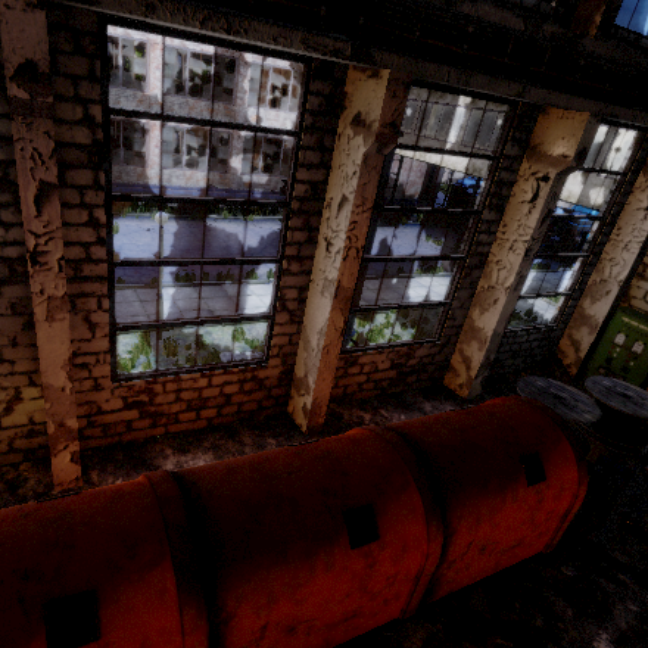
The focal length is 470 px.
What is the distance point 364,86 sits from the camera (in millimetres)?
6997

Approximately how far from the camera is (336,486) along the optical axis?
541 cm

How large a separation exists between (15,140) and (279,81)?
1190 inches

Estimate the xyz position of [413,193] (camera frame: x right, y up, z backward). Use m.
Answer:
(6.17, 9.11, -34.30)

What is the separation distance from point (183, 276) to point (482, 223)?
1032 cm

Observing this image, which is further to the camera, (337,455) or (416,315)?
(416,315)

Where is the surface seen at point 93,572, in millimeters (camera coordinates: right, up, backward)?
(-2045, -2204, -3931)

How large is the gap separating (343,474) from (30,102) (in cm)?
524

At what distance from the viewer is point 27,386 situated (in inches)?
269

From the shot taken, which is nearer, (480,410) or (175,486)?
(175,486)

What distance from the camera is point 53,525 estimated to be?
13.6 feet

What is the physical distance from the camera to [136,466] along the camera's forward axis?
7773 millimetres

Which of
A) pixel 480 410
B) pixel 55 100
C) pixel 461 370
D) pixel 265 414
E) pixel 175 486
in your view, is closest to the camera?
pixel 175 486

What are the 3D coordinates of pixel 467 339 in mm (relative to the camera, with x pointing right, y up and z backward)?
(3383, -394, -11521)

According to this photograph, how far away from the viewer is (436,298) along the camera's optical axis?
19733mm

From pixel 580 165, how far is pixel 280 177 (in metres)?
21.5

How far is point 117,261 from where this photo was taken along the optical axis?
22.2 ft

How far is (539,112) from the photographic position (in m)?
9.69

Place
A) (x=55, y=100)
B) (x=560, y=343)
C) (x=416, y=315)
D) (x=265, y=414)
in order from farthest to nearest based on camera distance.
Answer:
(x=416, y=315)
(x=560, y=343)
(x=265, y=414)
(x=55, y=100)

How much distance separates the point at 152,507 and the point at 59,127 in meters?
4.67

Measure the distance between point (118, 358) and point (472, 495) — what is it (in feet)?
29.3

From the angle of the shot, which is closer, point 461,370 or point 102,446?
point 102,446

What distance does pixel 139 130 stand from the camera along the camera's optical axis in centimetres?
4579
